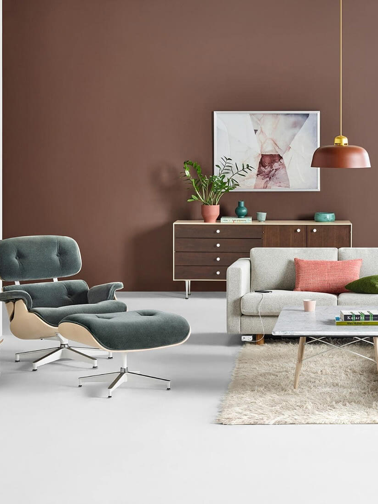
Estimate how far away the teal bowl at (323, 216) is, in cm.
784.8
